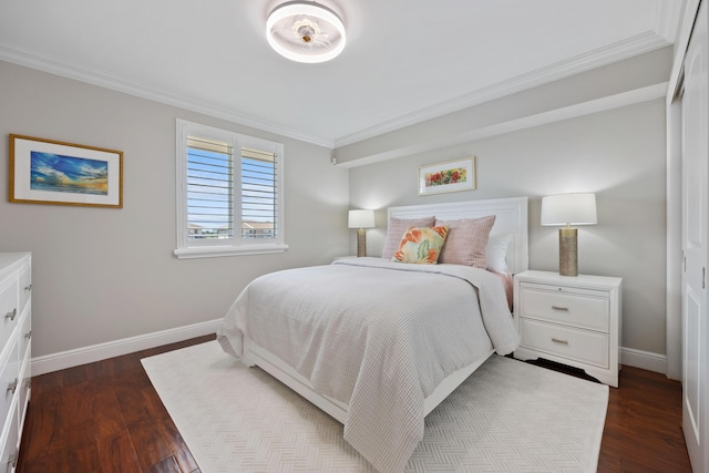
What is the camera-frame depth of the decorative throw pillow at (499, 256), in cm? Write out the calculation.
Edge pixels: (500, 233), (496, 273)
True size across the view ≈ 36.7 cm
Apparent size = sqrt((500 - 496)^2 + (273 - 233)^2) = 40 px
Focal length ≈ 300 px
Distance from the camera = focal length * true size / apparent size = 300 * 36.7 / 40 = 275.2 cm
